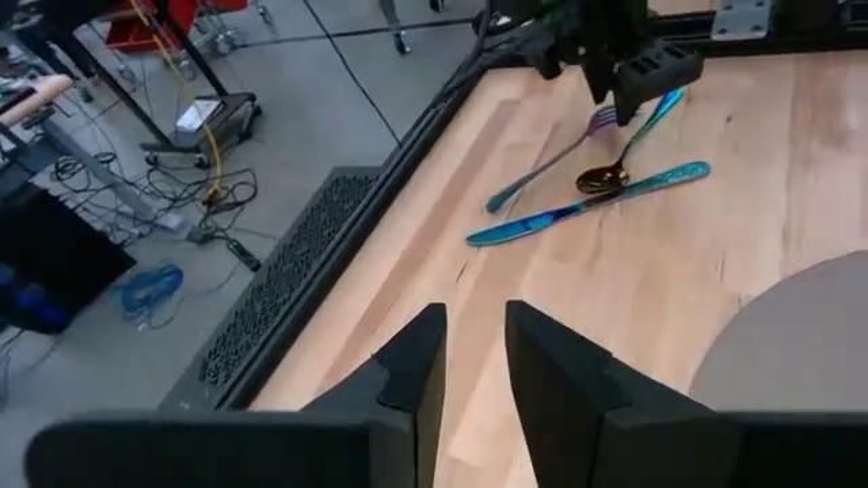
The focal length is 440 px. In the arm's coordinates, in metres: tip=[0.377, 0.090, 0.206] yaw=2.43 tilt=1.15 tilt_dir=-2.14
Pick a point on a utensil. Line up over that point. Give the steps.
Utensil: pixel (688, 171)
Going straight down, the gripper lands: below the image
Offset right in the image: about 0.166 m
Offset up in the image: about 0.269 m
Image right, in the arm's axes = (cos(yaw), sin(yaw)) = (cos(2.43), sin(2.43)) = (-0.757, 0.653)
Image up, in the arm's axes = (-sin(yaw), cos(yaw)) = (-0.653, -0.757)
Move = offset right * image right + offset up * image up = 0.166 * (-0.757, 0.653) + 0.269 * (-0.653, -0.757) = (-0.301, -0.095) m
Target = tip + move = (0.377, 0.090) + (-0.301, -0.095) = (0.076, -0.005) m
Distance to move = sqrt((-0.301)^2 + (-0.095)^2) = 0.316 m
Lined up to begin with (within 0.02 m)? 0.316 >= 0.02, so no
